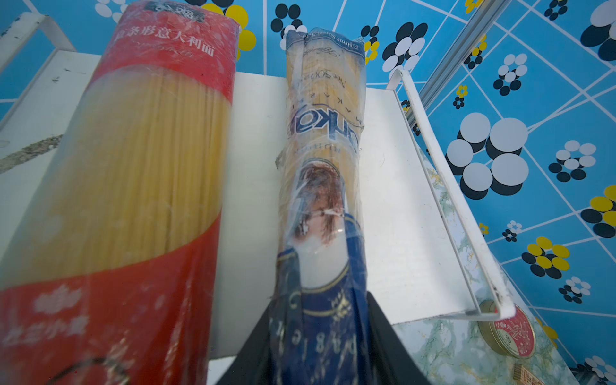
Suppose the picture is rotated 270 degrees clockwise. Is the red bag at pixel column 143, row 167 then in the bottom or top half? Bottom
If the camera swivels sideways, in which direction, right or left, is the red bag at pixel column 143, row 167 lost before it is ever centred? Right
